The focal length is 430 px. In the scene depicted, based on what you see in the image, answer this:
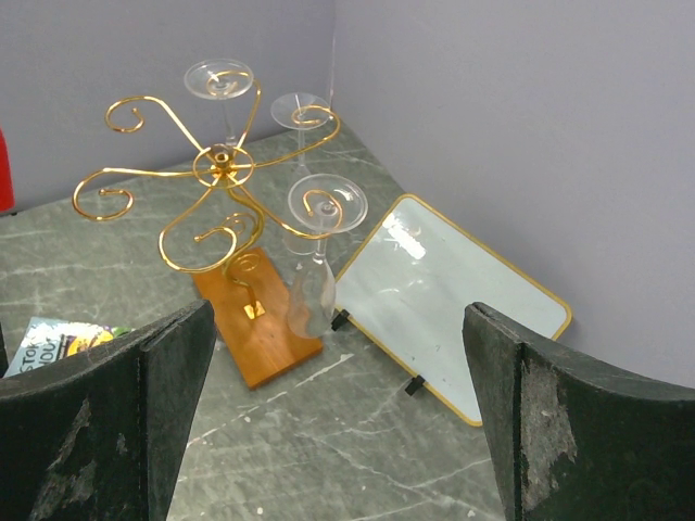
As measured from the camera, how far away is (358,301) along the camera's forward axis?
654 mm

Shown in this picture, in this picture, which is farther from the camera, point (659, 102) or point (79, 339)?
point (79, 339)

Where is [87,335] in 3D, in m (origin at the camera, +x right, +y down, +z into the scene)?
(-0.384, 0.113, 0.606)

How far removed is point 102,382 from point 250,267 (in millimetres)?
629

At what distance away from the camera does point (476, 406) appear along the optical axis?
0.58 m

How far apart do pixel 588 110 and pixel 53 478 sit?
55.3cm

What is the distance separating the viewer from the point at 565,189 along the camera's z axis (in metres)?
0.54

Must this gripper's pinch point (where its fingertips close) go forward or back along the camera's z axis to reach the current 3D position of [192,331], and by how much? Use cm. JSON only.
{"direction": "back", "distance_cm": 2.5}

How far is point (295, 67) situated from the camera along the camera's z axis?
86.1cm

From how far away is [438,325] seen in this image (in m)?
0.61

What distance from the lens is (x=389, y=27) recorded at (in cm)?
70.7

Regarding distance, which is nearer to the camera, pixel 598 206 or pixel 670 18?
pixel 670 18

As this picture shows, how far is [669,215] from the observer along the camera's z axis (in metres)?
0.44

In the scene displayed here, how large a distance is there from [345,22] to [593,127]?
0.53 m

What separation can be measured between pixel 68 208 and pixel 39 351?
0.926 feet

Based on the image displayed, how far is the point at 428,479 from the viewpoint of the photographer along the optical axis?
558 millimetres

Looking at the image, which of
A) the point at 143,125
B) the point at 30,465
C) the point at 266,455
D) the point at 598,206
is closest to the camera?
the point at 30,465

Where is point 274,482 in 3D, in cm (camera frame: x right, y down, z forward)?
(-10.3, 28.5, 53.7)

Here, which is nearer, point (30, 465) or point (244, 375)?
point (30, 465)

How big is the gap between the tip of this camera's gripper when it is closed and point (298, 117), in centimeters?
32.6

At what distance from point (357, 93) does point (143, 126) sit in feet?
1.36

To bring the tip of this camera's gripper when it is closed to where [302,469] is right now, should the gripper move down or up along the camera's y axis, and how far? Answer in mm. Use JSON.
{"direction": "down", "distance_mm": 257}

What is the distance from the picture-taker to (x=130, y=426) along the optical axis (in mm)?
89

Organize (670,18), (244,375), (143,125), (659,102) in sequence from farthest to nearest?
(143,125), (244,375), (659,102), (670,18)

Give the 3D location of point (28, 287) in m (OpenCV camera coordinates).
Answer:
(-0.506, 0.046, 0.654)

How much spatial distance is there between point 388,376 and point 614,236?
35.3 cm

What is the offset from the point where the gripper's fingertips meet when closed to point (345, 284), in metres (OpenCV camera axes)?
(-0.012, 0.026, 0.514)
